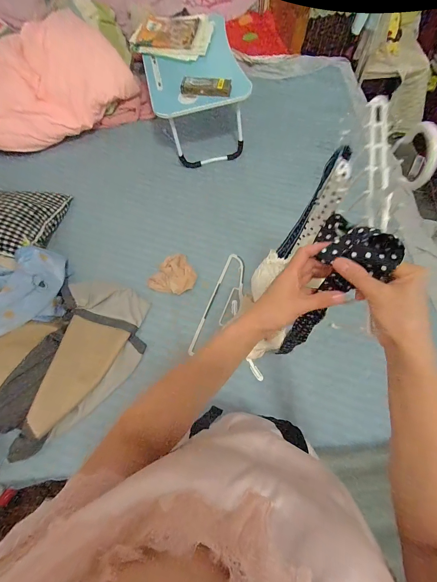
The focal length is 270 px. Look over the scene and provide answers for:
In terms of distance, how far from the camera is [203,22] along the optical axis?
3.763 ft

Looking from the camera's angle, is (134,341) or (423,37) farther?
(423,37)

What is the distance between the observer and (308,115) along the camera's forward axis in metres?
1.196

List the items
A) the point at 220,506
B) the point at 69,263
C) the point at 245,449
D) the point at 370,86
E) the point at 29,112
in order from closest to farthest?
the point at 220,506, the point at 245,449, the point at 69,263, the point at 29,112, the point at 370,86

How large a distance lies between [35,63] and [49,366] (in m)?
1.351

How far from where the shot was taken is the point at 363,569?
19.7 cm

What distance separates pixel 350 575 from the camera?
19.2 centimetres

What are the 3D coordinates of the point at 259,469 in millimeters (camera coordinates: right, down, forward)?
(46, 198, 296)

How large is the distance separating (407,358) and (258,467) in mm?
199

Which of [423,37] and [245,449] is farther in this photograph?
[423,37]

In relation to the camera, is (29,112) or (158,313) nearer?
(158,313)

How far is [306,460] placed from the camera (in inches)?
13.11

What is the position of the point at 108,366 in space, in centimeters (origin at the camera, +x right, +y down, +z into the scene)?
(-36.0, 24.8, 87.2)

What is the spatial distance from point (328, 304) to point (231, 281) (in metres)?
0.674

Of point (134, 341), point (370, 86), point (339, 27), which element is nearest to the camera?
point (134, 341)

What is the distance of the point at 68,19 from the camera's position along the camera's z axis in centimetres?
124.6

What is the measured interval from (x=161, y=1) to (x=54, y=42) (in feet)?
2.488

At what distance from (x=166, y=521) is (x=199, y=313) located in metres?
0.753

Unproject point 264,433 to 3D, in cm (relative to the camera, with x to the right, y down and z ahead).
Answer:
(6.6, 20.4, 38.2)

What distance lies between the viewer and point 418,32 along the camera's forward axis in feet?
5.358

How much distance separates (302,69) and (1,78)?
4.595ft

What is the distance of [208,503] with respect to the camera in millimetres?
241

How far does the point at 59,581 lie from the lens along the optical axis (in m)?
0.172
